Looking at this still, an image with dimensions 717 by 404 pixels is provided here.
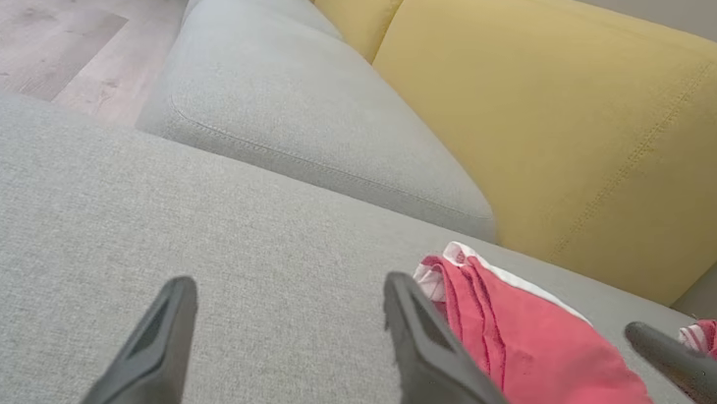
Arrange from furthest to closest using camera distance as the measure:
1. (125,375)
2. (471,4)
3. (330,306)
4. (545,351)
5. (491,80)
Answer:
(471,4) > (491,80) > (330,306) > (545,351) > (125,375)

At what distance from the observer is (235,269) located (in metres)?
0.289

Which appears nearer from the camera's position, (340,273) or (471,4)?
(340,273)

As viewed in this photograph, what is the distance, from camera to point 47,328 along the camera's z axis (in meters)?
0.196

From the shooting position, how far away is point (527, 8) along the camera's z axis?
1055 mm

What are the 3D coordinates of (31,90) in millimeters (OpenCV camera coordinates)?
(-854, -298, 1174)

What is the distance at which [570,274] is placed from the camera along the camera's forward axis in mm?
581

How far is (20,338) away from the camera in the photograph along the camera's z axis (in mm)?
185

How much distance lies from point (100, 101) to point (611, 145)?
1231 millimetres

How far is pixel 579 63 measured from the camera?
2.756 feet

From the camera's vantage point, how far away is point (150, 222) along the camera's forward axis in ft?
0.966

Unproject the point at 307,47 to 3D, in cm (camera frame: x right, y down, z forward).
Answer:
(-12.0, -35.4, 114.0)

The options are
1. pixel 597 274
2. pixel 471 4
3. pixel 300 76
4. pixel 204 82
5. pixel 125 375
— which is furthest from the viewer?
pixel 471 4

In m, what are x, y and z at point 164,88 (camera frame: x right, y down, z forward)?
(-0.277, -0.163, 0.673)

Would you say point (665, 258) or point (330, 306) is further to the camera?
point (665, 258)

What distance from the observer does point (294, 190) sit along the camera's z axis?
1.489ft

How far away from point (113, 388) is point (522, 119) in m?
0.920

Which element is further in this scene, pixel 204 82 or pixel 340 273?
pixel 204 82

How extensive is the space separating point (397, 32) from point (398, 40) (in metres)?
0.037

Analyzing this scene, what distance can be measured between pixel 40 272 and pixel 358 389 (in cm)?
17.6

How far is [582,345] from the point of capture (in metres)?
0.285

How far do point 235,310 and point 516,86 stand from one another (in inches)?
32.53

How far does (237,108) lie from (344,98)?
26.2 centimetres
